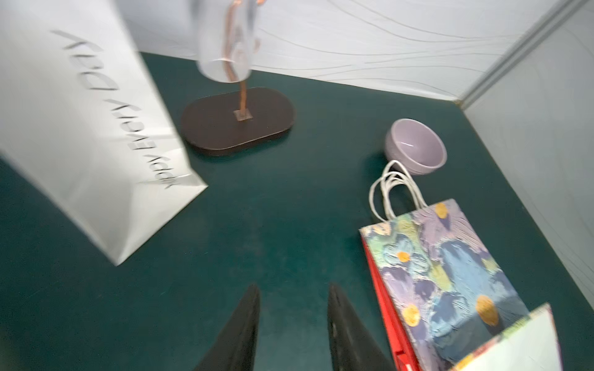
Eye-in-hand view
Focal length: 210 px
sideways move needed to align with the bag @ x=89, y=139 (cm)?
16.6 to the left
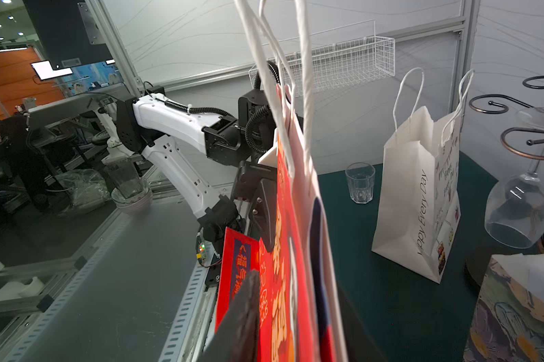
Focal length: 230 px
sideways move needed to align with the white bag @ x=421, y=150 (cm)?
23.1 to the right
